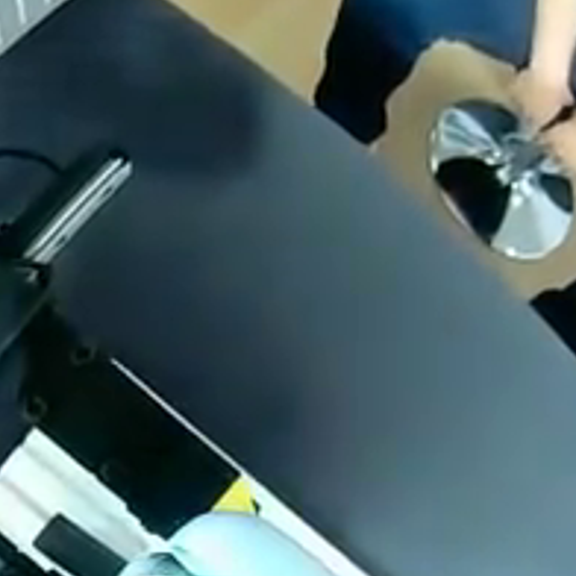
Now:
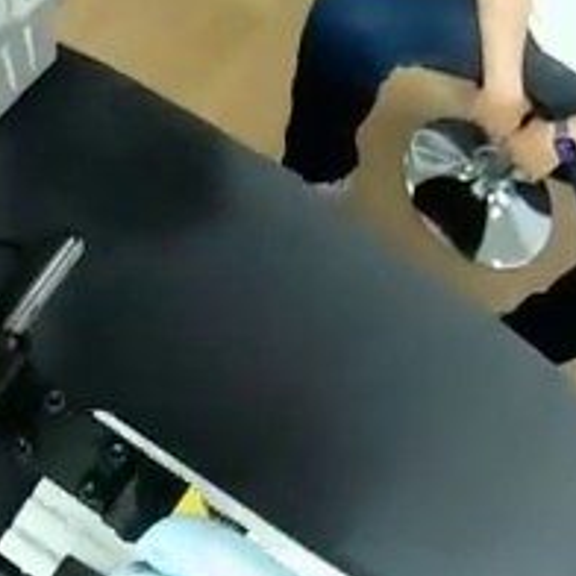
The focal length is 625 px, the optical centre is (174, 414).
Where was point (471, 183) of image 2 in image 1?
[497, 168]
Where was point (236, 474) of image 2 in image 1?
[244, 443]
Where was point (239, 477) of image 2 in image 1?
[247, 446]
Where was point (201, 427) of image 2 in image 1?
[215, 389]
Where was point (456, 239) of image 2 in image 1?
[475, 222]
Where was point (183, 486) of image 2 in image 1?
[224, 471]
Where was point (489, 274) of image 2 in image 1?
[504, 261]
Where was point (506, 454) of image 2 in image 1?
[530, 453]
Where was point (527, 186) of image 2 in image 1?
[555, 180]
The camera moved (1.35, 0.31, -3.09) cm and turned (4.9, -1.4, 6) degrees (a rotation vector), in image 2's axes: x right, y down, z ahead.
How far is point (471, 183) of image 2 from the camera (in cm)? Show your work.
In image 1: (497, 168)
Lens distortion: too large to triangulate
Depth ≈ 118.2 cm
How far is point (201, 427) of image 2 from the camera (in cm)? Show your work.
In image 1: (215, 389)
Lens distortion: small
Corrected for the turn = (215, 389) rotated by (-4.9, 1.4, -6) degrees = (230, 437)
Parallax in x = 230 − 201 = 29 px
Pixels from centre = 230 − 174 = 56 px
Depth = (focal length × move right − pixels from centre × move ahead) / parallax = (625 × 1.35 − 56 × (-3.09)) / 29 = (843.75 − (-173.04)) / 29 = 1016.79 / 29 = 35.1 cm
